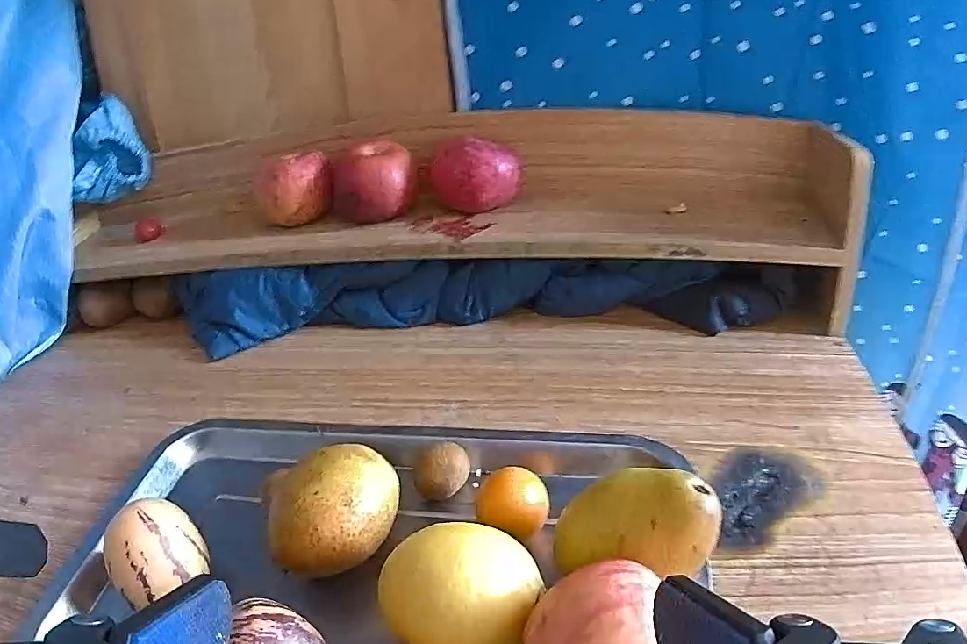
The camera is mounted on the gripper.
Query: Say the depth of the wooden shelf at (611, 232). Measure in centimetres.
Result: Approx. 42.4 centimetres.
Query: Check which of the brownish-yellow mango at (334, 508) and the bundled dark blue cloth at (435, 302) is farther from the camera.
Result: The bundled dark blue cloth.
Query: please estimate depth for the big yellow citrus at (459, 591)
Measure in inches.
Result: Approx. 8.7 inches.
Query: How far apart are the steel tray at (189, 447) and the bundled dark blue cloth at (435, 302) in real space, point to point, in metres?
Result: Approx. 0.206 metres.
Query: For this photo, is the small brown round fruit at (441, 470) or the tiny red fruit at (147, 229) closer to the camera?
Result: The small brown round fruit.
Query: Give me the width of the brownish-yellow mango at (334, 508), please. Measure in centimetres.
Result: Approx. 5.8 centimetres.
